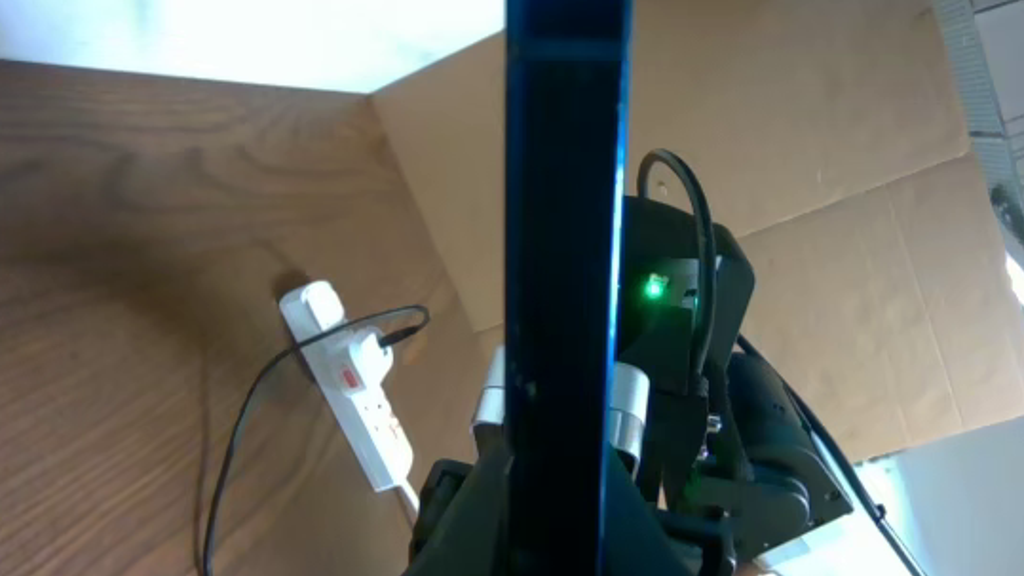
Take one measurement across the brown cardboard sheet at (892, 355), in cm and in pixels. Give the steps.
Real span ~ 39.0 cm
Endpoints: (847, 198), (918, 441)
Span in the image = sqrt((918 - 847)**2 + (441 - 198)**2) = 253 px
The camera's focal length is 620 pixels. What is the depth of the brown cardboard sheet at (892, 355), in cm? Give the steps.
Distance = focal length * real span / span in the image = 620 * 39.0 / 253 = 95.6 cm
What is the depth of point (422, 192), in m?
0.984
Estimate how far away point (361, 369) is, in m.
0.545
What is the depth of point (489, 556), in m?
0.062
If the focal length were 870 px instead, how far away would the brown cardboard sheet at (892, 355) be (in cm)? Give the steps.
Distance = focal length * real span / span in the image = 870 * 39.0 / 253 = 134.1 cm
